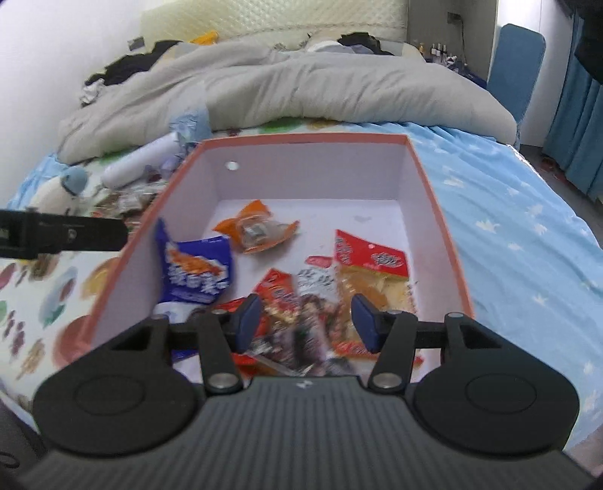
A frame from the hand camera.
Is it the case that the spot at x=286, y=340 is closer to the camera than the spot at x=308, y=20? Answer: Yes.
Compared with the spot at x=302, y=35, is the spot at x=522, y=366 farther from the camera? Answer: No.
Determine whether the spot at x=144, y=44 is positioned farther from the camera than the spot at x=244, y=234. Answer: Yes.
